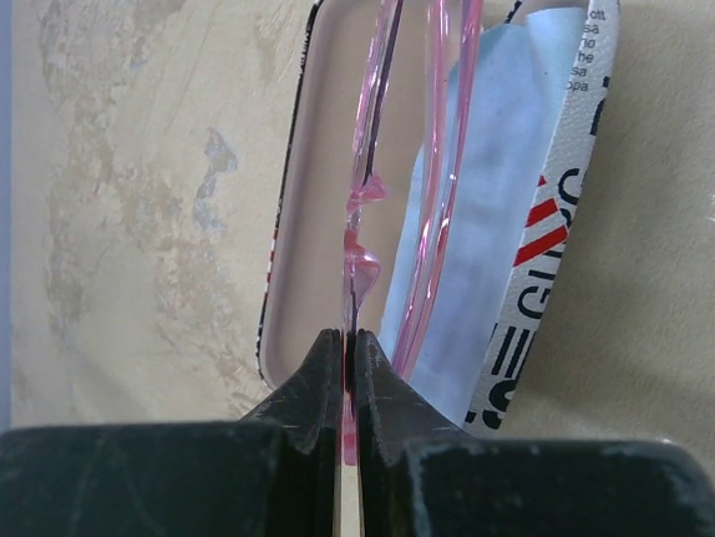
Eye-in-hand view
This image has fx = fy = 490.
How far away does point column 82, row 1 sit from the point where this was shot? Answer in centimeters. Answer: 36.8cm
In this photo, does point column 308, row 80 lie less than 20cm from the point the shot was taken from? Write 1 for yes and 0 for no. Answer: 1
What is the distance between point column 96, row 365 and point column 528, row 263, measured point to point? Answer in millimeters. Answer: 393mm
